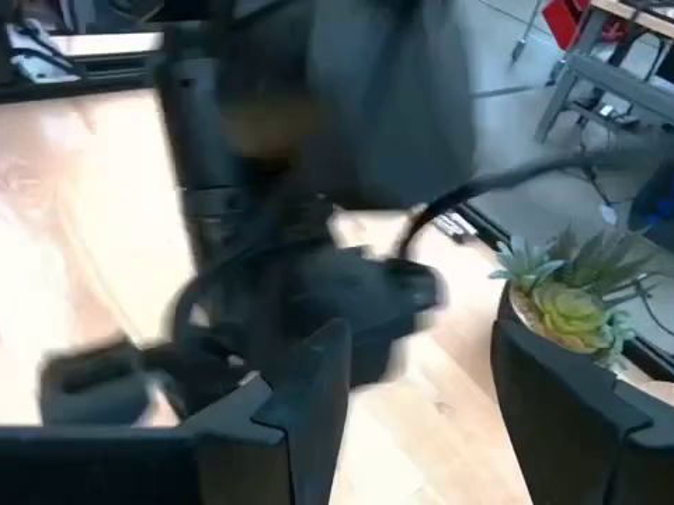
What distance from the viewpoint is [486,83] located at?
10.680ft

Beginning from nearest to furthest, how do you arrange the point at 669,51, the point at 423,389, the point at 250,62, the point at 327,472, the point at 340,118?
the point at 327,472, the point at 340,118, the point at 250,62, the point at 423,389, the point at 669,51

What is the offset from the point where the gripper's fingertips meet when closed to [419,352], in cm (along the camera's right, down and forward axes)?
(5.2, 6.9, 28.7)

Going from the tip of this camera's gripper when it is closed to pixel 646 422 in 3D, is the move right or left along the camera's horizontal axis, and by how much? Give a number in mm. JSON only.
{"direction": "right", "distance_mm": 20}

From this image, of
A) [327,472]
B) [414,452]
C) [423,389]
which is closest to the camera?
[327,472]

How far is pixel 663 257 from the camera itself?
2082 mm

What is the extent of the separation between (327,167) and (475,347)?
0.328 meters

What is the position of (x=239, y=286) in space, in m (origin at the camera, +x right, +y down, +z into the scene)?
(-0.037, 0.013, 0.180)

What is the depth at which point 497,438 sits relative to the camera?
1.129 feet

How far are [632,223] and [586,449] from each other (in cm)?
262.1

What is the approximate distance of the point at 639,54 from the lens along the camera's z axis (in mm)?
2658

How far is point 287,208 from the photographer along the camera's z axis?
178mm

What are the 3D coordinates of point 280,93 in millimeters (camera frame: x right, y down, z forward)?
(-15, -44, 126)

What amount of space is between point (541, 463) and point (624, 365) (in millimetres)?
418

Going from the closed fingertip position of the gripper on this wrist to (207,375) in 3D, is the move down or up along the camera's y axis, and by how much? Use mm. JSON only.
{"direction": "down", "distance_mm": 30}

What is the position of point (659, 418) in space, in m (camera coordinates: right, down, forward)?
(0.044, 0.023, 0.057)

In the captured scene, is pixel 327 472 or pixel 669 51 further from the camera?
pixel 669 51

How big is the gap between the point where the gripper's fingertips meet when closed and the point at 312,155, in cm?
5.8

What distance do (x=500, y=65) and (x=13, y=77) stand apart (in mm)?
3745

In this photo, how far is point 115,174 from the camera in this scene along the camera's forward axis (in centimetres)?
50.9

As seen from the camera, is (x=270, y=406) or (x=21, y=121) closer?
(x=270, y=406)

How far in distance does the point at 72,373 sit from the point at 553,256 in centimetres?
34.7

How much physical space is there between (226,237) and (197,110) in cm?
4.8

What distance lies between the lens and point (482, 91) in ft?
10.378

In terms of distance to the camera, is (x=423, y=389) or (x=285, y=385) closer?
(x=285, y=385)

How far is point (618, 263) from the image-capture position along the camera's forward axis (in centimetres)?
35.6

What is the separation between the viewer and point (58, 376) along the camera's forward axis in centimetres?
17.0
